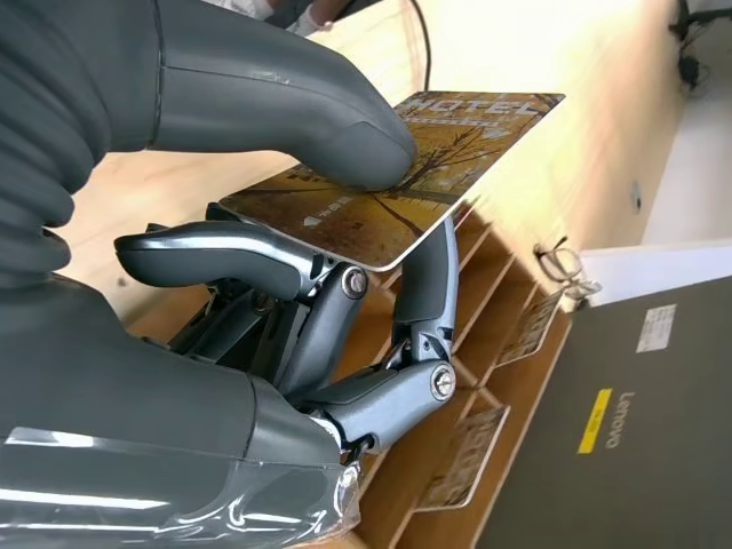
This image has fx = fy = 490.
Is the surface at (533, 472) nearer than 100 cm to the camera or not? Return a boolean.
True

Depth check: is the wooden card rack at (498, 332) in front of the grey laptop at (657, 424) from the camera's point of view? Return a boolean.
True

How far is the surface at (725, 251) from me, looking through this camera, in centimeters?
Maybe 55.1 cm.

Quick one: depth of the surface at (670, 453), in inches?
About 13.4 in from the camera.

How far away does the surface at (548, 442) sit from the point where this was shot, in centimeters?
It's about 43.4 cm away.

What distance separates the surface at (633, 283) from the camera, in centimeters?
63.8 cm from the camera.

